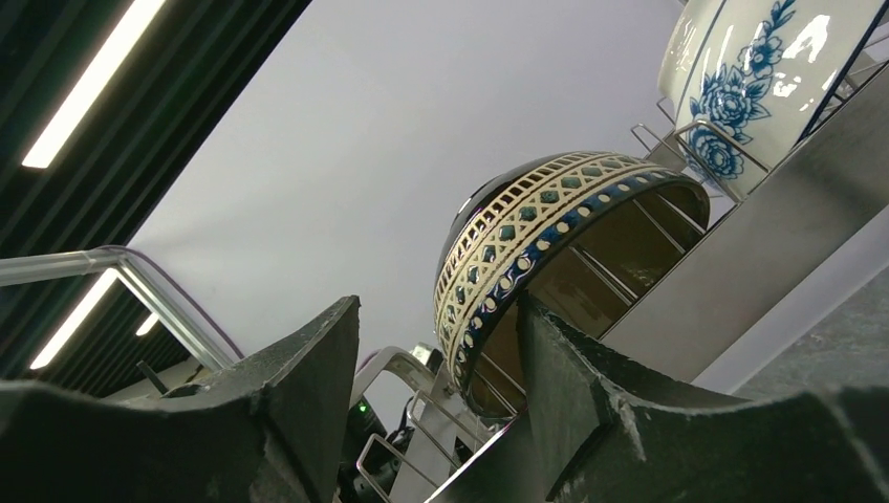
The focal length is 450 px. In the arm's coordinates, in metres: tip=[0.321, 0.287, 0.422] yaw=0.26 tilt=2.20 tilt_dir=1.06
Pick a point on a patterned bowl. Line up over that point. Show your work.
Patterned bowl: at (572, 231)
Going straight down, the gripper lands at: (439, 305)
Gap right in the picture ≈ 0.041 m
Gap up in the picture ≈ -0.028 m (as if seen from straight overhead; perspective puts the point's pixel above the landing spot)
Picture right, in the arm's axes = (cos(yaw), sin(yaw)) = (cos(0.26), sin(0.26)) = (0.966, 0.257)
Picture up, in the arm's axes = (-sin(yaw), cos(yaw)) = (-0.257, 0.966)
Move = gap right × picture right + gap up × picture up = 0.041 × (0.966, 0.257) + (-0.028) × (-0.257, 0.966) = (0.047, -0.017) m
Goal = tip + move = (0.321, 0.287) + (0.047, -0.017) = (0.368, 0.270) m
Distance to move = √(0.047² + (-0.017)²) = 0.050 m
Already lined up (within 0.02 m)? 0.050 ≥ 0.02, so no
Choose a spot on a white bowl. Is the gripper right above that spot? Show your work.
White bowl: at (760, 52)
Going straight down, the gripper lands at: (439, 305)
Gap right in the picture ≈ 0.130 m
Gap up in the picture ≈ -0.011 m (as if seen from straight overhead; perspective puts the point's pixel above the landing spot)
Picture right, in the arm's axes = (cos(yaw), sin(yaw)) = (cos(0.26), sin(0.26)) = (0.966, 0.257)
Picture up, in the arm's axes = (-sin(yaw), cos(yaw)) = (-0.257, 0.966)
Move = gap right × picture right + gap up × picture up = 0.130 × (0.966, 0.257) + (-0.011) × (-0.257, 0.966) = (0.128, 0.023) m
Goal = tip + move = (0.321, 0.287) + (0.128, 0.023) = (0.449, 0.310) m
Distance to move = √(0.128² + 0.023²) = 0.130 m
Lined up (within 0.02 m)? 0.130 ≥ 0.02, so no
